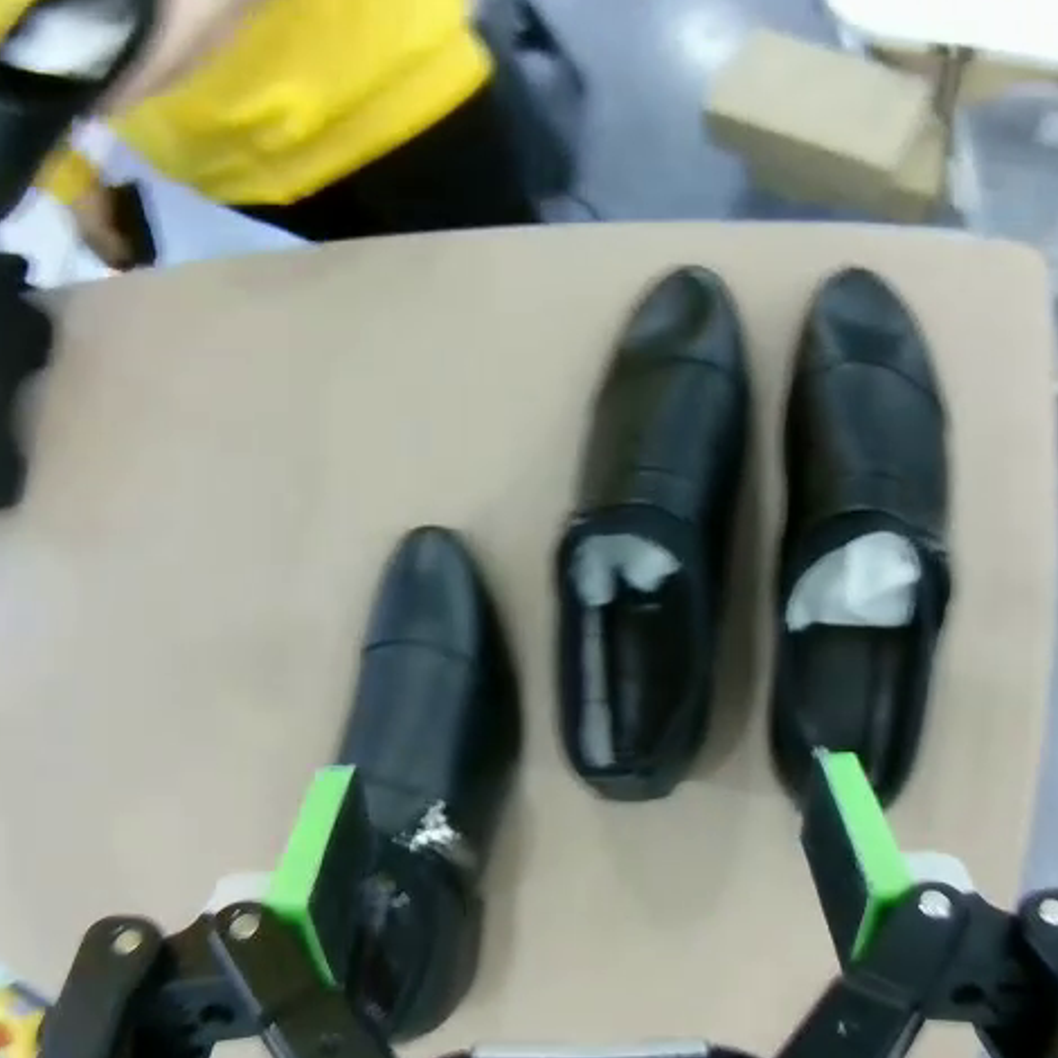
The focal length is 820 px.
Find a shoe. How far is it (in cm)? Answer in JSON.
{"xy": [649, 530], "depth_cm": 33.4}
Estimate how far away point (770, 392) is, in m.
0.429
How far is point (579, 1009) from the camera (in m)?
0.402
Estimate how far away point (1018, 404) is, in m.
0.393
